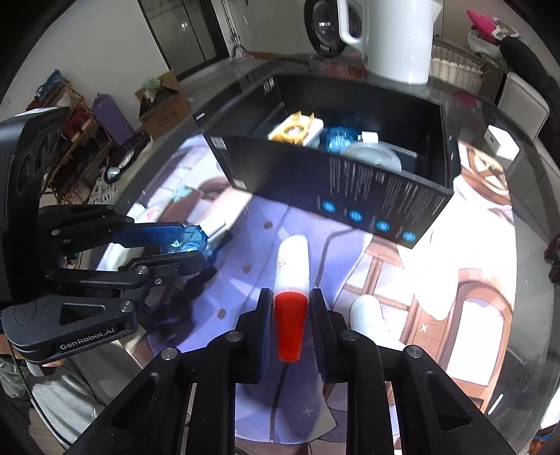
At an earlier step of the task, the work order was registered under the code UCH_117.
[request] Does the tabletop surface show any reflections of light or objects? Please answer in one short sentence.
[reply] Yes, the glossy tabletop shows bright reflections.
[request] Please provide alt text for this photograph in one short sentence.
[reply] A robotic gripper is positioned at a white tube with a red end, near an open black box on a patterned table.
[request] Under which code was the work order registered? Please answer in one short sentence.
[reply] The work order was registered under the code UCH_117.
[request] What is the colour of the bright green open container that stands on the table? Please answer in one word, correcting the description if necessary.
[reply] Black
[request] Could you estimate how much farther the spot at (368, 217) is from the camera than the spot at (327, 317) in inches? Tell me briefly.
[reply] By about 2.1 inches.
